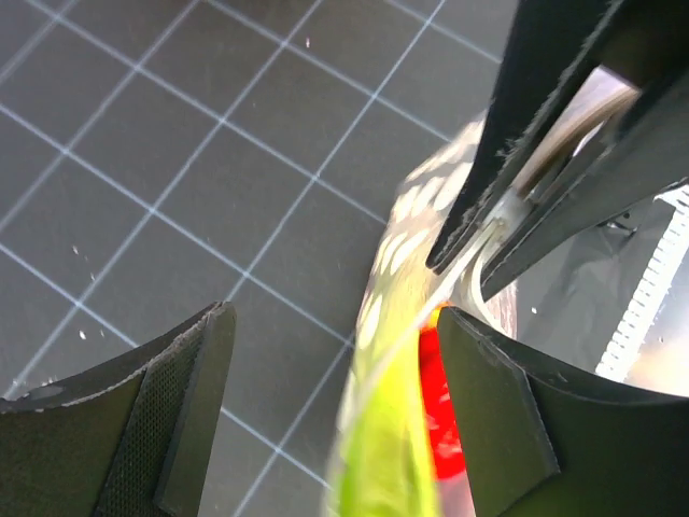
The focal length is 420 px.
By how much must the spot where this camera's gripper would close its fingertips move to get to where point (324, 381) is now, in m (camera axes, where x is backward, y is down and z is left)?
(-0.206, 0.083, 0.014)

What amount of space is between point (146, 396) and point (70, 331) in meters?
0.346

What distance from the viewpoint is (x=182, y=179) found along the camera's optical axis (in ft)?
1.288

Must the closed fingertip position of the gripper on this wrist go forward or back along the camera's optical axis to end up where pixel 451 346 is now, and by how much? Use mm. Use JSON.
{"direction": "back", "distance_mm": 19}

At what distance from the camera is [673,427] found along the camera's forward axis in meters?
0.049

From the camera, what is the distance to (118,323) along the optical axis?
36.4cm

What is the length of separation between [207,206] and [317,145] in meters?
0.116

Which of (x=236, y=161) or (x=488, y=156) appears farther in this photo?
(x=236, y=161)

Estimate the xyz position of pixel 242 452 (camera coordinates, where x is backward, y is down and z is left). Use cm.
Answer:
(-34.3, 15.7, 8.4)

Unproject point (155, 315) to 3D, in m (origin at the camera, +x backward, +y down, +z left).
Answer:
(-0.366, 0.047, 0.165)

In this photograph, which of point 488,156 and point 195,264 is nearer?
point 488,156

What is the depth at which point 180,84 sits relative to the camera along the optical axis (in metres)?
0.414

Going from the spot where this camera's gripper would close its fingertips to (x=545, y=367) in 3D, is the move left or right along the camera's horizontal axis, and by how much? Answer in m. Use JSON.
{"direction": "right", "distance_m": 0.044}

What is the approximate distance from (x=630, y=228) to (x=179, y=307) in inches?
16.08

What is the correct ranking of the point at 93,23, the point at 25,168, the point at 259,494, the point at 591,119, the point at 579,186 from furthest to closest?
the point at 93,23, the point at 25,168, the point at 259,494, the point at 591,119, the point at 579,186

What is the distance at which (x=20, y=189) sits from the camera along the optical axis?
0.390 m

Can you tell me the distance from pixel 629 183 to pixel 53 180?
0.457m

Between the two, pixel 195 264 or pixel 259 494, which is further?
pixel 195 264

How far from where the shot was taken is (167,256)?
0.377m

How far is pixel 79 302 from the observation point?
0.368 metres

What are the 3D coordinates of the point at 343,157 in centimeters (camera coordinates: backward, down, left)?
(-39.8, -9.7, 0.1)

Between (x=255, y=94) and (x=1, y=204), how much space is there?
257 millimetres

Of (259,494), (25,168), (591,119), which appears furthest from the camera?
(25,168)

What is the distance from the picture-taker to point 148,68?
41.7 centimetres

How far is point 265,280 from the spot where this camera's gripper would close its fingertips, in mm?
233

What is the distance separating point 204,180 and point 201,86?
0.099 m

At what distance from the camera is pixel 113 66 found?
1.371 feet
